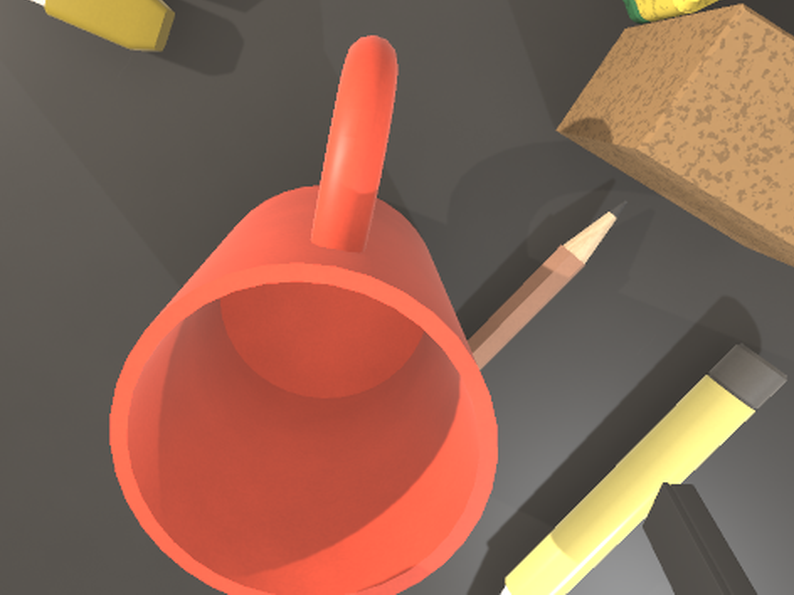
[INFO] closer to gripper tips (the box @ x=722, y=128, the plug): The box.
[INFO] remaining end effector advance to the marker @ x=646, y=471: 2.8 inches.
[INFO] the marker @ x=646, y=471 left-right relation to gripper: Right.
